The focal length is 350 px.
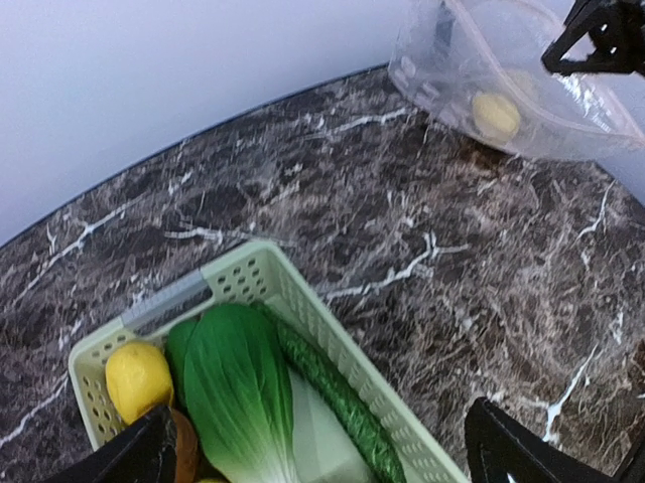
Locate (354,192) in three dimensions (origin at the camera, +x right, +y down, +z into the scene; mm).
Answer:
(50, -62, 425)

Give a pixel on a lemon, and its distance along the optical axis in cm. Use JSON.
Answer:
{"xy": [137, 377], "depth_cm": 22.9}

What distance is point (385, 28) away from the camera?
1.951ft

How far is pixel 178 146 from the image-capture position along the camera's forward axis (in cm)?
50.4

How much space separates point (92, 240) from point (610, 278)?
68.7 cm

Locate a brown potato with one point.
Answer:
(183,454)

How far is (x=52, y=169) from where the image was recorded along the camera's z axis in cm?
42.7

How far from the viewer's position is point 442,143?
476 millimetres

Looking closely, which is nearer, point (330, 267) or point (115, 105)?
point (330, 267)

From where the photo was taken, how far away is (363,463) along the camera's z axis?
0.248 m

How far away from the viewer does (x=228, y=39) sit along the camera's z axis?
46.2cm

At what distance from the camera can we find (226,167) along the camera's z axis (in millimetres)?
465

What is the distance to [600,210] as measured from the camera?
0.391 meters

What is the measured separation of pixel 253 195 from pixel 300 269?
0.414ft

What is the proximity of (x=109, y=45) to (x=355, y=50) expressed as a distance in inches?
17.50

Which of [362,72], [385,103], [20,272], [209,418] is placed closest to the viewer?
[209,418]

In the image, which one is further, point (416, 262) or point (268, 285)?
point (416, 262)

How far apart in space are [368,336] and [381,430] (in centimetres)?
9.5

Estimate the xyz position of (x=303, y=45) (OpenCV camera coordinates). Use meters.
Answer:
(-0.018, -0.345, 0.539)
